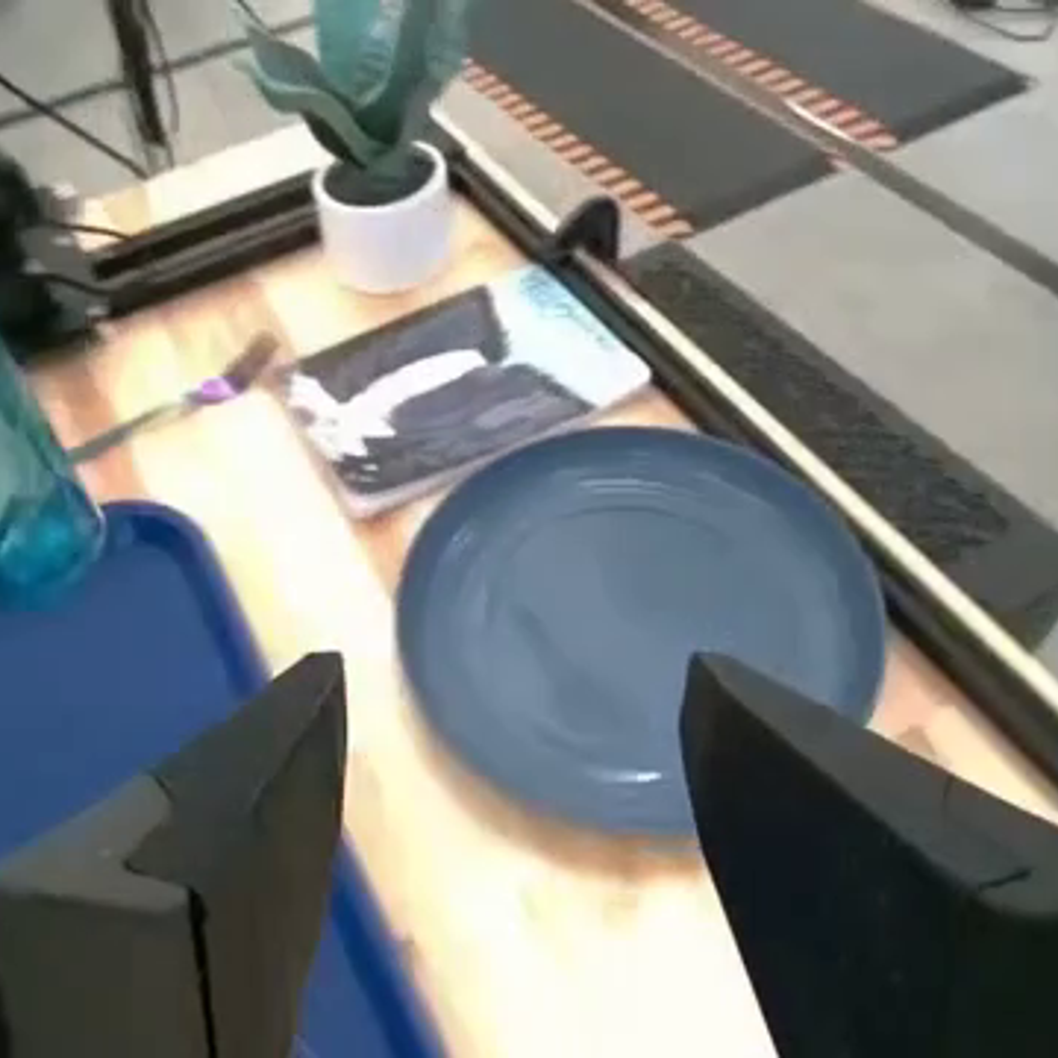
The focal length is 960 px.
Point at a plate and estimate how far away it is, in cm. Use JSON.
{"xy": [642, 621], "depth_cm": 52.9}
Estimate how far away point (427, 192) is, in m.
0.697
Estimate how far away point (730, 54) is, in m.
2.838
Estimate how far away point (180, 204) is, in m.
0.855
